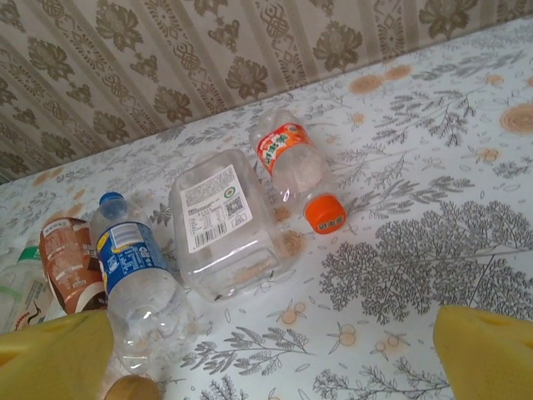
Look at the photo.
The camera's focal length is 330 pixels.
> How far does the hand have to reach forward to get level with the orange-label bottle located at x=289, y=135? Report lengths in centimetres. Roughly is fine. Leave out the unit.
23
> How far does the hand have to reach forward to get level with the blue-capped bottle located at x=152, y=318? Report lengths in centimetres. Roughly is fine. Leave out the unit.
11
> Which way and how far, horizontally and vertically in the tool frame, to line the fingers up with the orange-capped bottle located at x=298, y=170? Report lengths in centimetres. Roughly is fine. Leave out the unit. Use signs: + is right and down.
3, 2
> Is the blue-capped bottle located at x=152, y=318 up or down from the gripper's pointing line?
down
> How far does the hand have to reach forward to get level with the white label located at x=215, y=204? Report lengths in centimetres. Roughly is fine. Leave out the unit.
20
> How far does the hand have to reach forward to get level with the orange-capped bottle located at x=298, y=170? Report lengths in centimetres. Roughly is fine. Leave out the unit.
19
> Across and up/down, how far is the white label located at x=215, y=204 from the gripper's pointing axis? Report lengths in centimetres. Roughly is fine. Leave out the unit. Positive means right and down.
-5, 6
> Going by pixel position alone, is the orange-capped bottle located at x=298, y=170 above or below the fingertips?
above
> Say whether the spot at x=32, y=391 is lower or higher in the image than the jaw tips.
lower
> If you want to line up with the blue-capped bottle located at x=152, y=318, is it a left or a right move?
left
